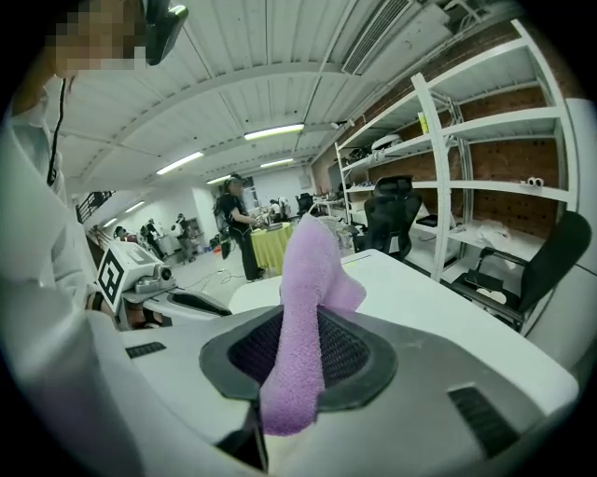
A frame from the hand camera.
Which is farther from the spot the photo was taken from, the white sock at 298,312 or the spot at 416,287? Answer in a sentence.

I don't see any white sock in this image.

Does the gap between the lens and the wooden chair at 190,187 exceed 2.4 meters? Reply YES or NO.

I can't see the wooden chair here.

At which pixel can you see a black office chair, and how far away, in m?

391,219, 1.0 meters

